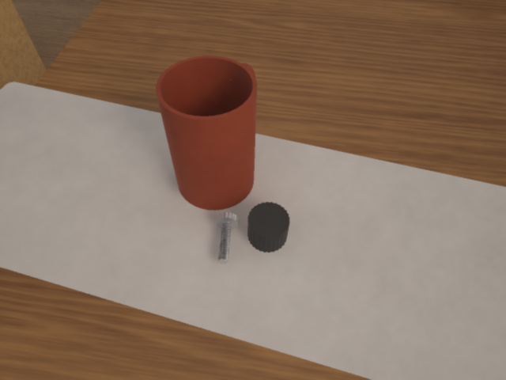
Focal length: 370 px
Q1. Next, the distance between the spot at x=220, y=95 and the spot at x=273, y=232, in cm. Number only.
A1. 12.2

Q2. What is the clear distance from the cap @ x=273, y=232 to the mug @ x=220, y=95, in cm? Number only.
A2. 2.4

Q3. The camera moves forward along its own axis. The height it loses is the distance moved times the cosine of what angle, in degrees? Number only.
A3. 37

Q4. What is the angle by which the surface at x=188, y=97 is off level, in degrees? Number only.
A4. 90

